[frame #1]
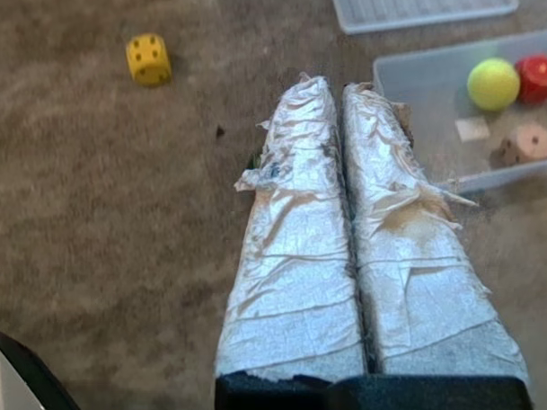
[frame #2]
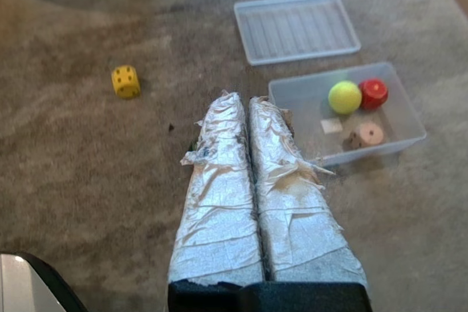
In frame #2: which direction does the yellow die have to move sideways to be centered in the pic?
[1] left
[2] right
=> 2
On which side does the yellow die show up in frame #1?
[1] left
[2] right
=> 1
